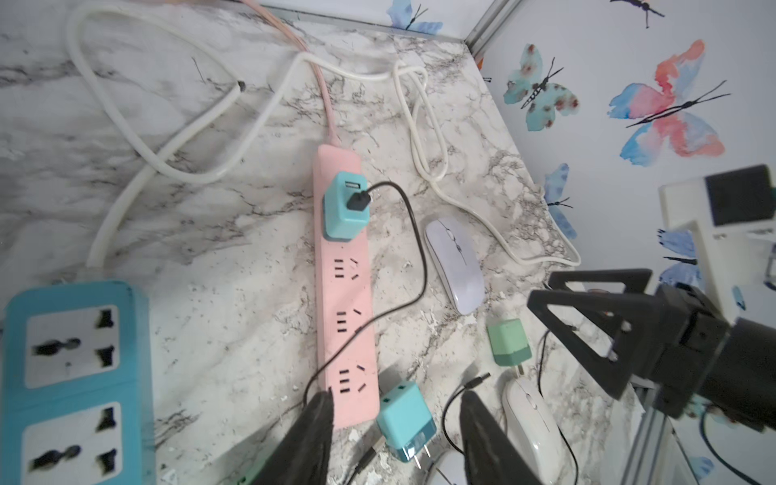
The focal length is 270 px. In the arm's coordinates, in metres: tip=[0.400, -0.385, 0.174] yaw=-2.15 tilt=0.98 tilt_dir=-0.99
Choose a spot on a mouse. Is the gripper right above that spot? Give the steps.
Mouse: at (451, 245)
Spot straight below the gripper: (291, 383)
Gap right in the picture ≈ 0.160 m
Gap up in the picture ≈ 0.137 m
Picture right, in the arm's axes = (cos(yaw), sin(yaw)) = (cos(-2.15), sin(-2.15)) = (-0.547, -0.837)
Picture up, in the arm's axes = (-sin(yaw), cos(yaw)) = (0.837, -0.547)
Move = gap right × picture right + gap up × picture up = 0.160 × (-0.547, -0.837) + 0.137 × (0.837, -0.547) = (0.027, -0.209) m
Target = tip + move = (0.400, -0.385) + (0.027, -0.209) = (0.427, -0.594) m
Length of the move = √(0.027² + (-0.209)²) = 0.211 m
Lined up (within 0.02 m)? 0.211 ≥ 0.02, so no
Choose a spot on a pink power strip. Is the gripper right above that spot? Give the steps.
Pink power strip: at (343, 271)
Spot straight below the gripper: (291, 383)
Gap right in the picture ≈ 0.026 m
Gap up in the picture ≈ 0.083 m
Picture right, in the arm's axes = (cos(yaw), sin(yaw)) = (cos(-2.15), sin(-2.15)) = (-0.547, -0.837)
Picture up, in the arm's axes = (-sin(yaw), cos(yaw)) = (0.837, -0.547)
Move = gap right × picture right + gap up × picture up = 0.026 × (-0.547, -0.837) + 0.083 × (0.837, -0.547) = (0.055, -0.067) m
Target = tip + move = (0.400, -0.385) + (0.055, -0.067) = (0.455, -0.452) m
Length of the move = √(0.055² + (-0.067)²) = 0.087 m
Lined up (within 0.02 m)? 0.087 ≥ 0.02, so no
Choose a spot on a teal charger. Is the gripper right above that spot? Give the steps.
Teal charger: at (405, 420)
Spot straight below the gripper: (291, 383)
Gap right in the picture ≈ 0.092 m
Gap up in the picture ≈ -0.027 m
Picture right, in the arm's axes = (cos(yaw), sin(yaw)) = (cos(-2.15), sin(-2.15)) = (-0.547, -0.837)
Picture up, in the arm's axes = (-sin(yaw), cos(yaw)) = (0.837, -0.547)
Move = gap right × picture right + gap up × picture up = 0.092 × (-0.547, -0.837) + (-0.027) × (0.837, -0.547) = (-0.073, -0.062) m
Target = tip + move = (0.400, -0.385) + (-0.073, -0.062) = (0.327, -0.447) m
Length of the move = √((-0.073)² + (-0.062)²) = 0.096 m
Lined up (within 0.02 m)? 0.096 ≥ 0.02, so no
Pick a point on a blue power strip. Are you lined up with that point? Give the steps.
Blue power strip: at (76, 425)
Spot straight below the gripper: (291, 383)
Gap right in the picture ≈ -0.110 m
Gap up in the picture ≈ -0.015 m
Picture right, in the arm's axes = (cos(yaw), sin(yaw)) = (cos(-2.15), sin(-2.15)) = (-0.547, -0.837)
Picture up, in the arm's axes = (-sin(yaw), cos(yaw)) = (0.837, -0.547)
Move = gap right × picture right + gap up × picture up = -0.110 × (-0.547, -0.837) + (-0.015) × (0.837, -0.547) = (0.048, 0.100) m
Target = tip + move = (0.400, -0.385) + (0.048, 0.100) = (0.448, -0.285) m
Length of the move = √(0.048² + 0.100²) = 0.111 m
Lined up (within 0.02 m)? 0.111 ≥ 0.02, so no
